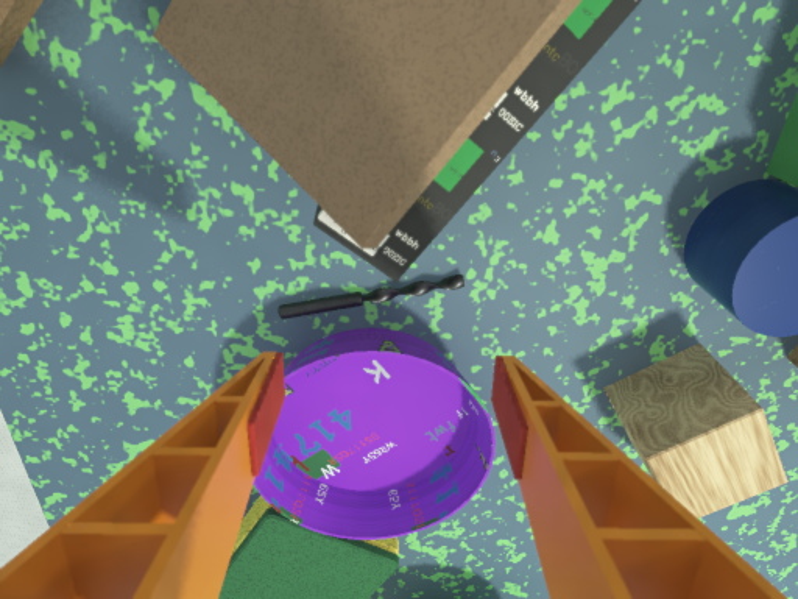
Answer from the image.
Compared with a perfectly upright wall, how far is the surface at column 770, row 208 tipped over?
0°

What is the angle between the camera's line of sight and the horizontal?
61°

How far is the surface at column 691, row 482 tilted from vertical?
90°

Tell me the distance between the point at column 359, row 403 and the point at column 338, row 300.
48 mm

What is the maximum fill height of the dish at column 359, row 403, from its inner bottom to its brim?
21 mm

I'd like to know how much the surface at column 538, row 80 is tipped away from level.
0°

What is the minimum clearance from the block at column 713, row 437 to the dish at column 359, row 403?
53 mm

